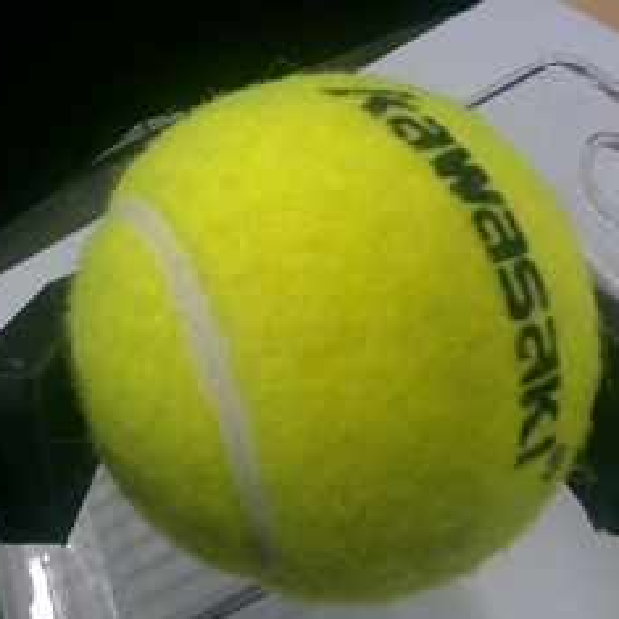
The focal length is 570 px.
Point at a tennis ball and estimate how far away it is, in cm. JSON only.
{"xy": [330, 320], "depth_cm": 4.3}
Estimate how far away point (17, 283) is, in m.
0.30
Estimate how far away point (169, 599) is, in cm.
20.0
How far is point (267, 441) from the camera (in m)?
0.04
